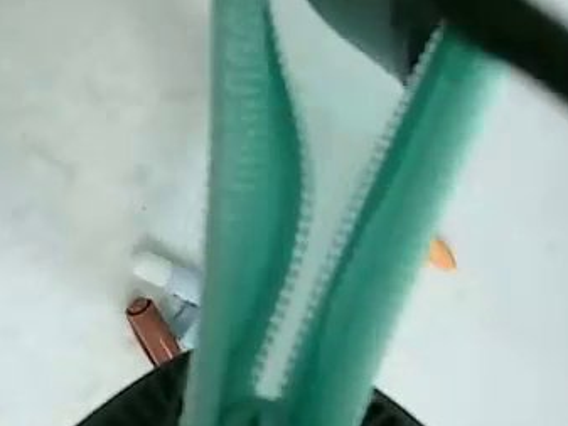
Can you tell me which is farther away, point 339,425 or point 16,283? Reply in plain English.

Of point 339,425 and point 16,283, the one farther from the camera is point 16,283.

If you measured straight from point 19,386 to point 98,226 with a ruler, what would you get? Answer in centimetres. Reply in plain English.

Between point 19,386 and point 98,226, the distance is 6.8 cm.

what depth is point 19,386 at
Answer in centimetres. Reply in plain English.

The camera is separated from point 19,386 by 28.8 cm.

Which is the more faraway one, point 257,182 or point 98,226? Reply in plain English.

In this photo, of point 257,182 and point 98,226, the more distant one is point 98,226.

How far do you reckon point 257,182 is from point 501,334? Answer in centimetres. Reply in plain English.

The distance from point 257,182 to point 501,334 is 31.8 cm.

